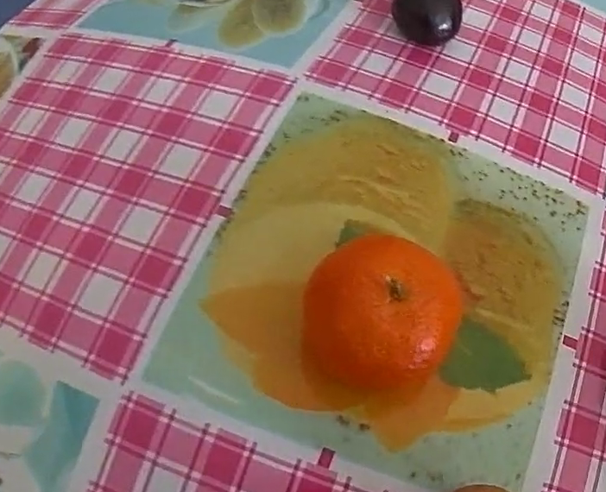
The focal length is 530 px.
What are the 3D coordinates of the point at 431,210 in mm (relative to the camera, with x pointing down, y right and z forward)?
(-12, 41, 171)

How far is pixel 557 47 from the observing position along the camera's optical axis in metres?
0.214

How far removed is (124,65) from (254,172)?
0.281ft

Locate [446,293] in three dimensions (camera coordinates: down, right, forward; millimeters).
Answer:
(11, 35, 126)

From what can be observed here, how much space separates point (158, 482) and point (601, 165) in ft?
0.622

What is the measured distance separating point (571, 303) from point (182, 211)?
130 millimetres

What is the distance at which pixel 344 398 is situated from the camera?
142 mm

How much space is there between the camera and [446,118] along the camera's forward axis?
190mm

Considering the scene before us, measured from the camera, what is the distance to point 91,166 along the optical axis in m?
0.184

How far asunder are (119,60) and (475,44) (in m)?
0.149

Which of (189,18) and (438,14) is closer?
(438,14)

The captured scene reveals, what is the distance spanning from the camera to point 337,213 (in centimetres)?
17.0

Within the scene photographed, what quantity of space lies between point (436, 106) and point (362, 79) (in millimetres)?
30

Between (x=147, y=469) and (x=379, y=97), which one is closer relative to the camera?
(x=147, y=469)

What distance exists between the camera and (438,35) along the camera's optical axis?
0.658 ft

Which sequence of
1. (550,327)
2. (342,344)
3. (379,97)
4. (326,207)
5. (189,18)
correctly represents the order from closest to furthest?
1. (342,344)
2. (550,327)
3. (326,207)
4. (379,97)
5. (189,18)

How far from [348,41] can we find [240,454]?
6.42 inches

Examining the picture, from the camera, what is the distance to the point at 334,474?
132 mm

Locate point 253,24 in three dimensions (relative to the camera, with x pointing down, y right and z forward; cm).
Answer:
(-9.6, -2.6, 21.6)

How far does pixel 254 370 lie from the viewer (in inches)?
5.76

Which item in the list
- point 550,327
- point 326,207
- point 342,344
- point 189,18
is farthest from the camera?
point 189,18

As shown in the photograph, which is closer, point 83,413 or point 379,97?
point 83,413

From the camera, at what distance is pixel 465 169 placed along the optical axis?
179mm
